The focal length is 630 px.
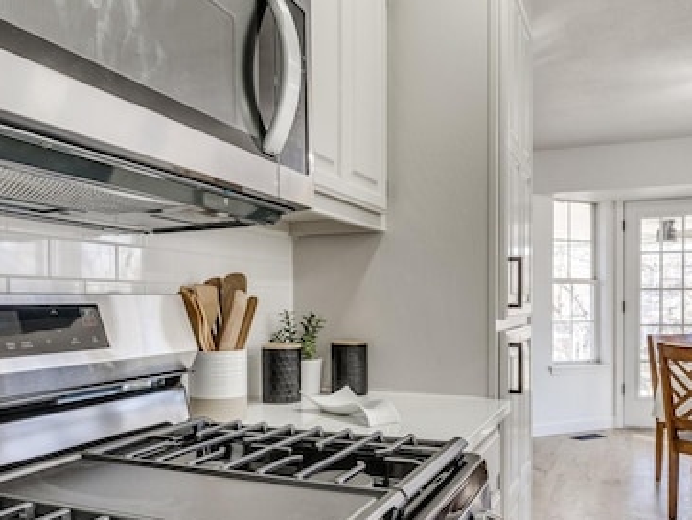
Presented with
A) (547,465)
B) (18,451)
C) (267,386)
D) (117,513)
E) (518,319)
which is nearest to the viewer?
(117,513)

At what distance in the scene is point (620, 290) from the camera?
18.0ft

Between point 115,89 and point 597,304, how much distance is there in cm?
542

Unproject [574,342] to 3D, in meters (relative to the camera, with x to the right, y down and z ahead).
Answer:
(2.04, 0.75, 5.48)

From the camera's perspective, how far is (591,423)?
17.5 feet

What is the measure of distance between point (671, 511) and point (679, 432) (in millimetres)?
406

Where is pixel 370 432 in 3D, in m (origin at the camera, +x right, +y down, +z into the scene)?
(0.05, 0.35, 1.25)

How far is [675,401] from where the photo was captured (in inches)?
123

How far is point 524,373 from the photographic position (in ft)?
7.02

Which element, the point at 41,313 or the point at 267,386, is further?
the point at 267,386

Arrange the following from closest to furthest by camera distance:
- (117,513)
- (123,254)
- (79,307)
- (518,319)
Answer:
(117,513) < (79,307) < (123,254) < (518,319)

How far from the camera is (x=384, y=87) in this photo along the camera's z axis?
6.46 feet

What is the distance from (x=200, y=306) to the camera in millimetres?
1397

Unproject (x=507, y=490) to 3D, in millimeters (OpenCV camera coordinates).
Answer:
(475, 680, 1777)

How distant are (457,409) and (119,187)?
105cm

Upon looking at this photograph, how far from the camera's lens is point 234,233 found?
68.2 inches

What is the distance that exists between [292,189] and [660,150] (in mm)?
4712

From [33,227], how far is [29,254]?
0.05 m

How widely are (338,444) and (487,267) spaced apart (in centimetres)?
89

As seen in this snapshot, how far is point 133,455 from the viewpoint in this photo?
1.01m

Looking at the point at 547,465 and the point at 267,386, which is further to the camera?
the point at 547,465

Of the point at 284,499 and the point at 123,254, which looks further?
the point at 123,254

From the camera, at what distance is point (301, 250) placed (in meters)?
2.03
